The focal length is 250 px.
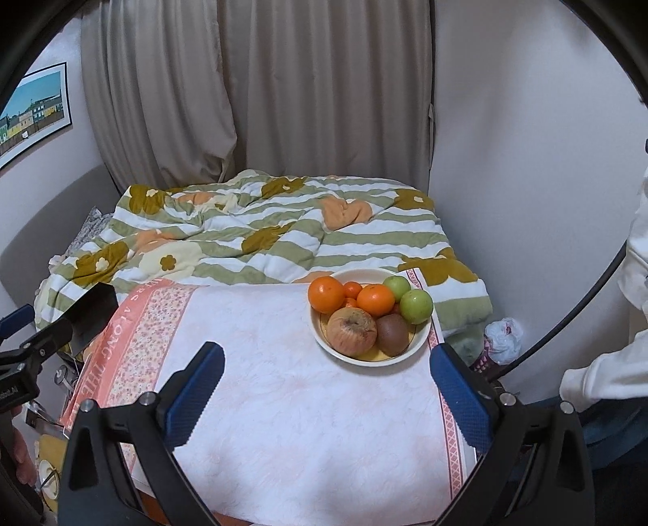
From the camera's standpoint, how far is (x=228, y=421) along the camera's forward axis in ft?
0.948

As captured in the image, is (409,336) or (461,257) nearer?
(409,336)

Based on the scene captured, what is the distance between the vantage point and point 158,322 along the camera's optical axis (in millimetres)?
413

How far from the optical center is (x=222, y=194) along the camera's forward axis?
115.3 centimetres

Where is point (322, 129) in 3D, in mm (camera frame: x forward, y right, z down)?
(1231, -12, -830)

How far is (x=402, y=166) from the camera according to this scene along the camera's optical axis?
1391 millimetres

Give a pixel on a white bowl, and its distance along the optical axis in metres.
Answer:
[424,338], 0.343 metres

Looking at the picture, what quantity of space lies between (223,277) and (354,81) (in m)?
1.180

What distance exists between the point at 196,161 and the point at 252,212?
0.625m

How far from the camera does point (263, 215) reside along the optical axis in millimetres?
1021

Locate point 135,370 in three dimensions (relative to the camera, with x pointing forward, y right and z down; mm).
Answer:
(332, -346, 172)

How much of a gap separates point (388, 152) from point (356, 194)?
48.0 cm

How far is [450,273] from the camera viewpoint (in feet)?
1.963

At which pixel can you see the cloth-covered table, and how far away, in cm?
(283, 396), 32.1 cm

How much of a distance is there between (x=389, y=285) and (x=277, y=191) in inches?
38.06

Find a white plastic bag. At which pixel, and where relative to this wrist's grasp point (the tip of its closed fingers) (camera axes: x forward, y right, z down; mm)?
(502, 334), offset (514, 576, 153)

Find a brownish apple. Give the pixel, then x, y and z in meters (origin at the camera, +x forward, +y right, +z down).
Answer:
(352, 330), at (0.321, 0.036, 0.071)

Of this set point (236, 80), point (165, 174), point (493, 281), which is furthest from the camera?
point (165, 174)

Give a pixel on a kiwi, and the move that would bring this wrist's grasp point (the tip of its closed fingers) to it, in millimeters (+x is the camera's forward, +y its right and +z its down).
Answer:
[392, 334], offset (216, 97, 48)

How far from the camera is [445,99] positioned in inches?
34.97

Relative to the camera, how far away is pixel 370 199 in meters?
1.045

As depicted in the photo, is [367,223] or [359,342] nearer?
[359,342]
